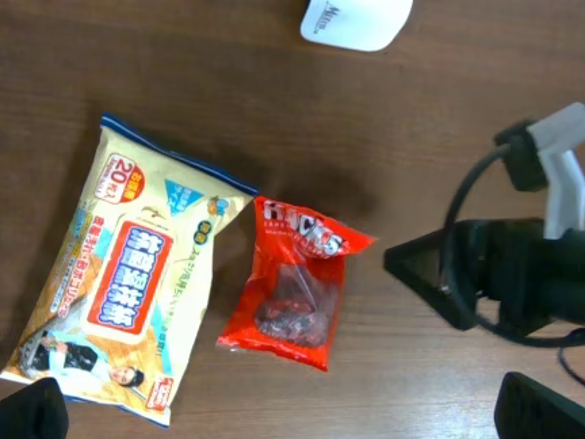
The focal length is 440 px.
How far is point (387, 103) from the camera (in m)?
0.441
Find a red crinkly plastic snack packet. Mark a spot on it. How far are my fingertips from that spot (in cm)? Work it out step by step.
Where the fingertips would meet: pixel (280, 400), depth ≈ 9.5 cm
Red crinkly plastic snack packet: pixel (285, 319), depth ≈ 36.1 cm
Forward = object depth - fingertip depth = 36.1 - 9.5 = 26.6 cm
Right of the fingertips ≈ 0.1 cm
Down from the fingertips ≈ 2.7 cm
Total distance = √(forward² + right² + down²) = √(26.6² + 0.1² + 2.7²) = 26.7 cm
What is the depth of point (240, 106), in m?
0.404
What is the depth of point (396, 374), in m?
0.437
